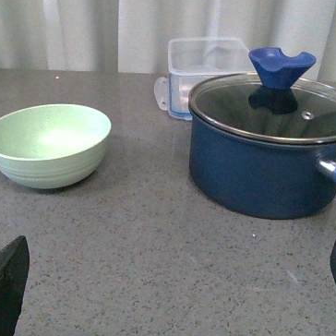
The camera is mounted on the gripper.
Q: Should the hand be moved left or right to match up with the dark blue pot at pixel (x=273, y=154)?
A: Right
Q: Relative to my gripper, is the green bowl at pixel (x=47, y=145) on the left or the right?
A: Left
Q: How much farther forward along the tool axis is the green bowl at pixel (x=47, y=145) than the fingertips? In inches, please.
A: 12.5 inches
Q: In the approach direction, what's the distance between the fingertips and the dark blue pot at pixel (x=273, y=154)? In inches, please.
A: 7.6 inches
